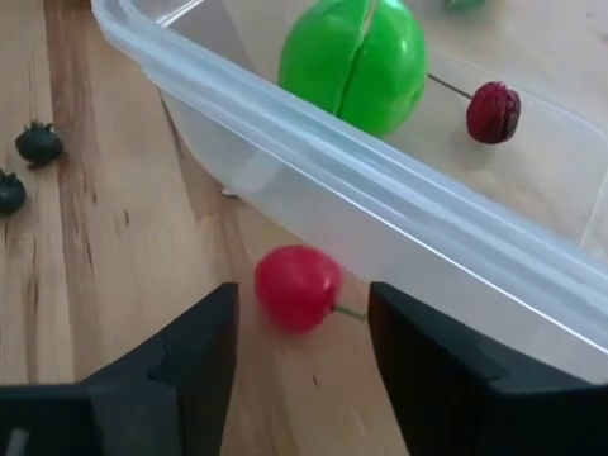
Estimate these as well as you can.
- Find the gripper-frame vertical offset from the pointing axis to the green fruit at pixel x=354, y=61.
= up by 6.0 cm
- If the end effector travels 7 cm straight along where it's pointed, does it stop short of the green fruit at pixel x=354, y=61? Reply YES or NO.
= NO
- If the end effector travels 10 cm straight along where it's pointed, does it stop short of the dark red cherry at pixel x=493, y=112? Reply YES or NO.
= NO
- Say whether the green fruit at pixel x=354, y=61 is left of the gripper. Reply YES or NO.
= NO
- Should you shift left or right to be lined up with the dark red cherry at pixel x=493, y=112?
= right
